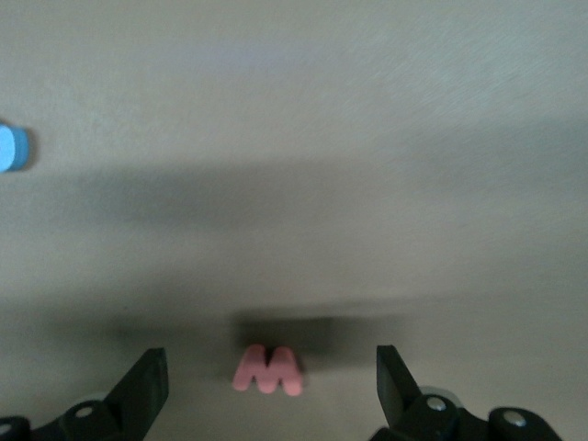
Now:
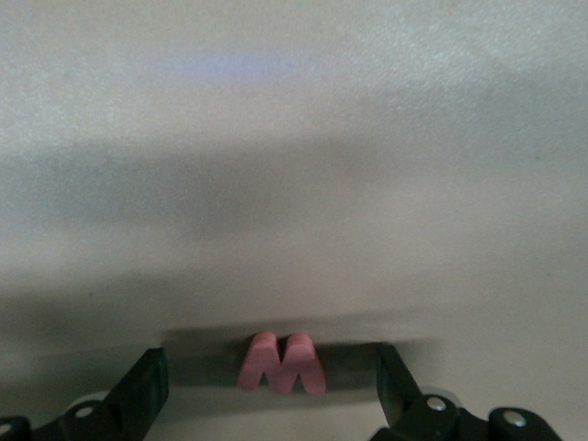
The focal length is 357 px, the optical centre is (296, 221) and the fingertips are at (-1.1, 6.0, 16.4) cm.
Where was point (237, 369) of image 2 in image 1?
[232, 370]
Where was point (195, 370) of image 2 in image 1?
[197, 368]
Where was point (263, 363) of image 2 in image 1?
[253, 368]
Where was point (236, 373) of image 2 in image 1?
[232, 373]
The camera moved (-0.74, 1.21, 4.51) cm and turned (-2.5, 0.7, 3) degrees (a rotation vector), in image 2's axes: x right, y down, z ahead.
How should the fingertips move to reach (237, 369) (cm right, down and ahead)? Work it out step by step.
Same point in image 1: (232, 370)
Lens distortion: small, but the point shifts too little to triangulate reliably
Depth by eye ≈ 14.9 cm
Right of the camera = (x − centre x) × depth / focal length = (237 − 296) × 14.9 / 357 = -2.5 cm
Down from the camera = (y − centre y) × depth / focal length = (369 − 221) × 14.9 / 357 = 6.2 cm
From the fingertips = (right, down, depth) − fingertips = (-2.5, 6.2, 14.9) − (-1.1, 6.0, 16.4) = (-1.4, 0.2, -1.5) cm
Is that point where the fingertips would close? yes
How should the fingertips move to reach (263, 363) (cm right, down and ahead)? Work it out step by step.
Same point in image 1: (253, 368)
Lens distortion: small
With the camera's turn undone = (253, 368) rotated by (2.5, -0.7, -3) degrees = (257, 352)
Disparity in y = 352 − 363 = -11 px
Pixels from centre = 352 − 221 = 131 px
Depth = (focal length × move down − pixels from centre × move ahead) / disparity = (357 × 1.21 − 131 × 4.51) / (-11) = (431.97 − 590.81) / (-11) = -158.84 / (-11) = 14.4 cm
Right of the camera = (x − centre x) × depth / focal length = (263 − 296) × 14.4 / 357 = -1.3 cm
Down from the camera = (y − centre y) × depth / focal length = (363 − 221) × 14.4 / 357 = 5.7 cm
From the fingertips = (right, down, depth) − fingertips = (-1.3, 5.7, 14.4) − (-1.1, 6.0, 16.4) = (-0.2, -0.3, -2.0) cm
Is that point where the fingertips would close? yes
